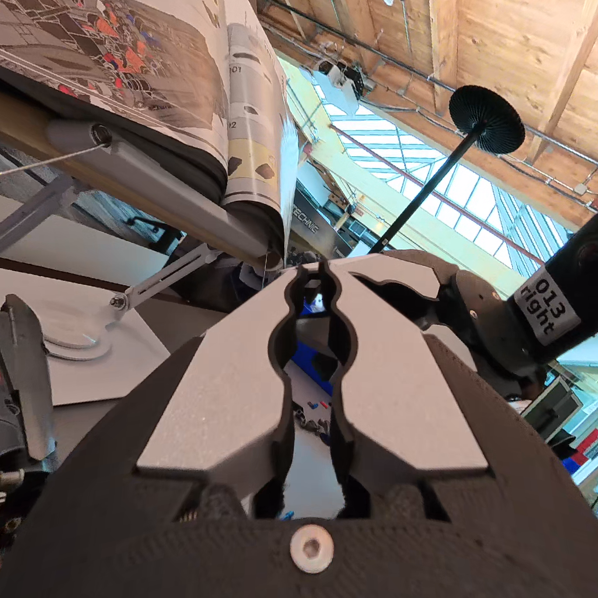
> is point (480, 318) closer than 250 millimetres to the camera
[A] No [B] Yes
B
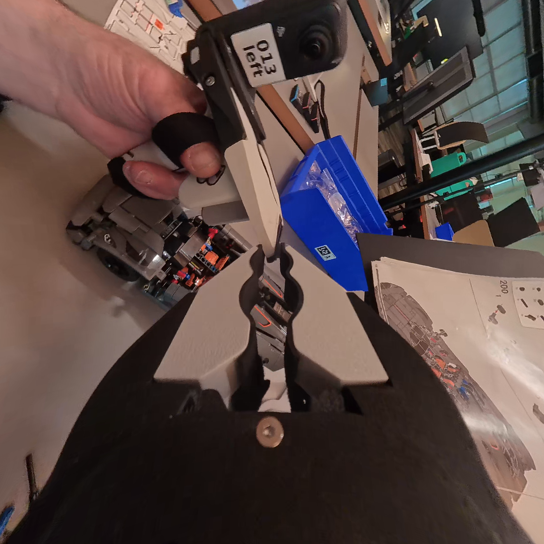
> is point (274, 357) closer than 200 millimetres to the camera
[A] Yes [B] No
B
